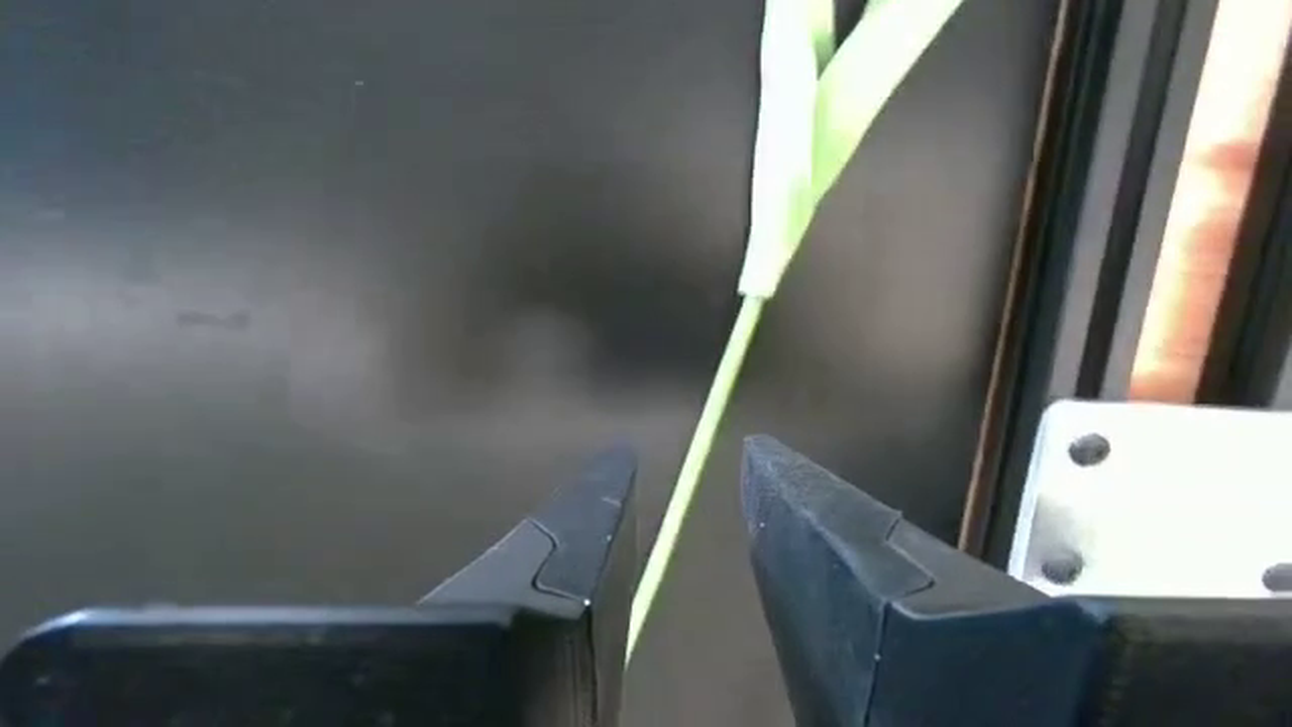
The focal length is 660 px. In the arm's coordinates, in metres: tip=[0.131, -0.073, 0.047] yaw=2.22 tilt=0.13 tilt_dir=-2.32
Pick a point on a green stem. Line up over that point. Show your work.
Green stem: at (711, 412)
Going straight down, the gripper lands at: (689, 375)
Offset right in the image ≈ 0.006 m
Offset up in the image ≈ -0.011 m
Image right, in the arm's axes = (cos(yaw), sin(yaw)) = (cos(2.22), sin(2.22)) = (-0.605, 0.797)
Image up, in the arm's axes = (-sin(yaw), cos(yaw)) = (-0.797, -0.605)
Move = offset right × image right + offset up × image up = 0.006 × (-0.605, 0.797) + (-0.011) × (-0.797, -0.605) = (0.005, 0.011) m
Goal = tip + move = (0.131, -0.073) + (0.005, 0.011) = (0.136, -0.062) m
Length of the move = √(0.005² + 0.011²) = 0.012 m
Lined up before moving (within 0.02 m)? 0.012 < 0.02, so yes
